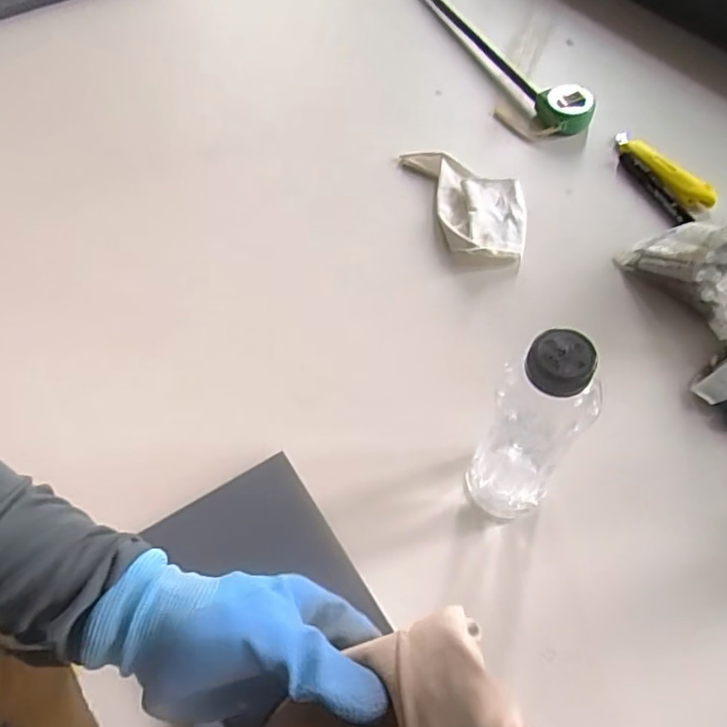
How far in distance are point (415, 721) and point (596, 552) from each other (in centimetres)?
30.8

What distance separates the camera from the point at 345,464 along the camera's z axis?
573mm

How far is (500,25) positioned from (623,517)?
76.9 cm

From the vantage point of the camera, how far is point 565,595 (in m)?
0.50

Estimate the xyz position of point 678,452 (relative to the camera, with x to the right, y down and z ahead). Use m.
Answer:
(0.294, 0.084, 0.565)

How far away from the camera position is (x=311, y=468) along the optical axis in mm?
566

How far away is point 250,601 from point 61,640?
91 millimetres

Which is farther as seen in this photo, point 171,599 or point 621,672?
point 621,672

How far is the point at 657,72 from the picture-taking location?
92.2 cm

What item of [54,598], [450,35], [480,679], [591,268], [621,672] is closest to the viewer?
[480,679]

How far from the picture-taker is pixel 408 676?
276mm

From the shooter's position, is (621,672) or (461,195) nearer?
(621,672)

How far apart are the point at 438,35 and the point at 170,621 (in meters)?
0.92

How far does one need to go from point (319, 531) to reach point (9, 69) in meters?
0.89

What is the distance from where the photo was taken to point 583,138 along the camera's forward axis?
803mm

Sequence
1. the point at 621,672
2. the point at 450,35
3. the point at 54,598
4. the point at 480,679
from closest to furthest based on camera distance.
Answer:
the point at 480,679
the point at 54,598
the point at 621,672
the point at 450,35

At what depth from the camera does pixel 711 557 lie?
1.689ft

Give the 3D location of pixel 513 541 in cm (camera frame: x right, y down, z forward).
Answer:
(13.0, 15.5, 52.8)

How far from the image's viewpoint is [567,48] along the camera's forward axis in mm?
904

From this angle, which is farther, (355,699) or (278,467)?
(278,467)

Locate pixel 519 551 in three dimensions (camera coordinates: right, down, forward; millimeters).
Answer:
(135, 163, 524)

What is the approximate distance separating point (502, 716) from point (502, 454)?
0.27 m

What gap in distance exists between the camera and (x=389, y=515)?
1.777 feet
